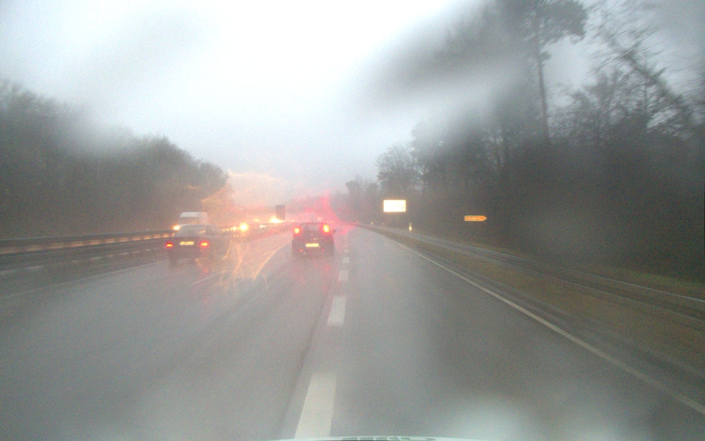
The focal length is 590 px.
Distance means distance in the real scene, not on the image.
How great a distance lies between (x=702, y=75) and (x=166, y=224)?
16.1 meters

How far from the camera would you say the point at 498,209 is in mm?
42736

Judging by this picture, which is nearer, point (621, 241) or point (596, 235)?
point (621, 241)

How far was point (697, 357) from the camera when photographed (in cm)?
652

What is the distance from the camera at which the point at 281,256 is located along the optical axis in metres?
22.2

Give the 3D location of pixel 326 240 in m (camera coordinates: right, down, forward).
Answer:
(-1.18, 0.84, 22.41)

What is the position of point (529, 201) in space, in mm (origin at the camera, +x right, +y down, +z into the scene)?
(9163, -758, 31794)

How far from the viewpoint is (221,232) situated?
66.2ft

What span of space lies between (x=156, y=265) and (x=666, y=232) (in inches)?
655

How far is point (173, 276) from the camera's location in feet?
65.1

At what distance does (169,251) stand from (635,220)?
1899 centimetres

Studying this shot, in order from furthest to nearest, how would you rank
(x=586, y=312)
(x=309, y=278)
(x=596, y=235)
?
(x=596, y=235)
(x=309, y=278)
(x=586, y=312)

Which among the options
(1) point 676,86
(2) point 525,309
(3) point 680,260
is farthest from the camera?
(1) point 676,86

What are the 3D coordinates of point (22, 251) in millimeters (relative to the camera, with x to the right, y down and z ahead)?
(-9014, 887, 15929)

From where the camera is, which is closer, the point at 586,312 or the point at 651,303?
the point at 651,303

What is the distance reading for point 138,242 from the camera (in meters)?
19.7

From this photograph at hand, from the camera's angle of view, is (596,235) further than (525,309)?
Yes

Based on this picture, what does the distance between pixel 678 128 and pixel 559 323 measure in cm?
1237

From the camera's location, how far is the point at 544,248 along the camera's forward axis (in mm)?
29808

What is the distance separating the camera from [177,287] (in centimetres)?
1976

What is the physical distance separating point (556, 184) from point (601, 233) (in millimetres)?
5434

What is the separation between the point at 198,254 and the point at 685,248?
15.3 m

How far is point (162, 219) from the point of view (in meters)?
19.8
